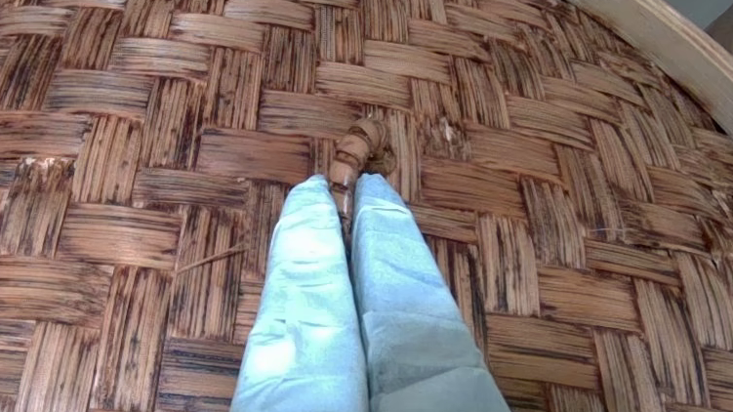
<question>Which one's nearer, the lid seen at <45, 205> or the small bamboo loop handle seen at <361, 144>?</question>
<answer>the lid</answer>
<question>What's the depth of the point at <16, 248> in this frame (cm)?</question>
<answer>approx. 12.8 centimeters</answer>
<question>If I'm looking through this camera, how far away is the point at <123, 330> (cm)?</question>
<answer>approx. 12.5 centimeters</answer>
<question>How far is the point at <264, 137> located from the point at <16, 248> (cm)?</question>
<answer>approx. 6.4 centimeters</answer>
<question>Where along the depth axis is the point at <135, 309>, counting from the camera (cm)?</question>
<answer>approx. 12.8 centimeters</answer>
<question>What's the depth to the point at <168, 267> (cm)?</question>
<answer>approx. 13.4 centimeters</answer>
